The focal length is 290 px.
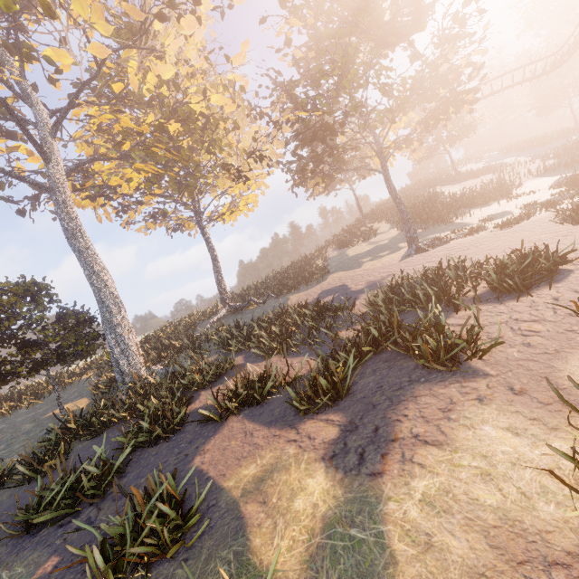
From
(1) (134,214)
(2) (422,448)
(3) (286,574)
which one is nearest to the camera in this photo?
(3) (286,574)

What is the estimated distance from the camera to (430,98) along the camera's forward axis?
20.4 metres

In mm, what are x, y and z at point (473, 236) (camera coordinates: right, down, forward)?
(12083, -3473, 19000)

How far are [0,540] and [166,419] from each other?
3.94 metres

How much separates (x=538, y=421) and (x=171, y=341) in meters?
18.9

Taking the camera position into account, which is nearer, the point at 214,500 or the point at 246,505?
the point at 246,505

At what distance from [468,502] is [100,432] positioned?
1177 centimetres

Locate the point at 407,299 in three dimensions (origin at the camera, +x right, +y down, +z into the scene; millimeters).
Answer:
(5110, 450, 12531)

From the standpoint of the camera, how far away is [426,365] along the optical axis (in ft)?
22.6

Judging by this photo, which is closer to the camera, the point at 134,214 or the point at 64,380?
the point at 64,380

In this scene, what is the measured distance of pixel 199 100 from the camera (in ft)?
58.7

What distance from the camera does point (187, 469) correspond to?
681 centimetres

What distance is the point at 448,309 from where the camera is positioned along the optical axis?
9977mm

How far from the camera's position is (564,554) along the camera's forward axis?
314 cm

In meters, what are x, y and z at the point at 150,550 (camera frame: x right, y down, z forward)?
(-2.15, 4.05, 4.49)

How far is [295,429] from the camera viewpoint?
6.76 metres

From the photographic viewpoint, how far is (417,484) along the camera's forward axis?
4414 mm

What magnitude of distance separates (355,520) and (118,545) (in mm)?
4282

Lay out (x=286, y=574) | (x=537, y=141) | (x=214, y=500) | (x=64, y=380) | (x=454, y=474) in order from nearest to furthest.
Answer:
(x=286, y=574) → (x=454, y=474) → (x=214, y=500) → (x=64, y=380) → (x=537, y=141)

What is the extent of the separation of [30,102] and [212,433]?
19.2 metres

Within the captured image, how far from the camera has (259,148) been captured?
2180 centimetres

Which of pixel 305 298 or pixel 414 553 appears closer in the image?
pixel 414 553

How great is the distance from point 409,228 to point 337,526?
20.2 metres
